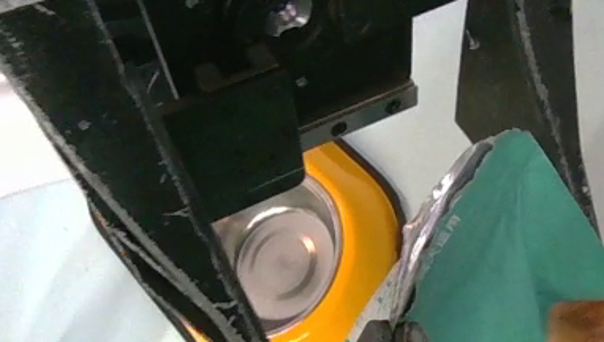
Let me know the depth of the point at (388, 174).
about 56.9 centimeters

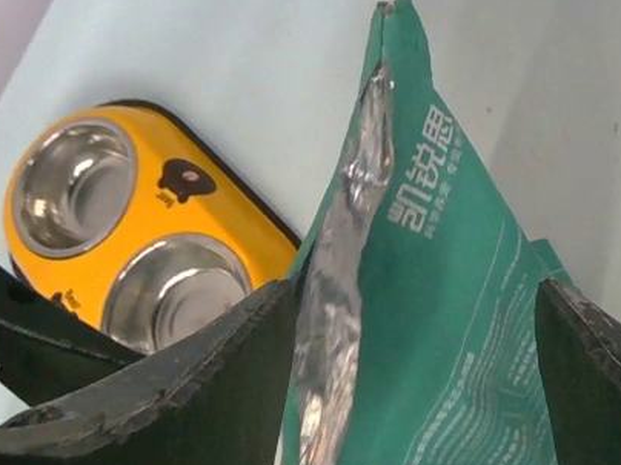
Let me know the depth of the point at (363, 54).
about 60.7 centimeters

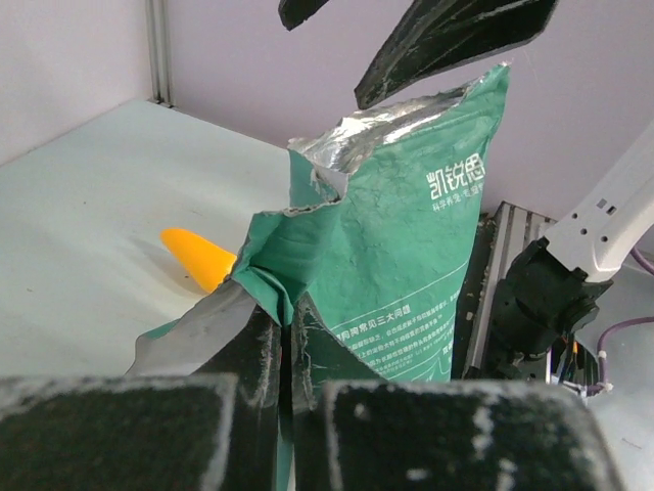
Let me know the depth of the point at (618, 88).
about 64.1 centimeters

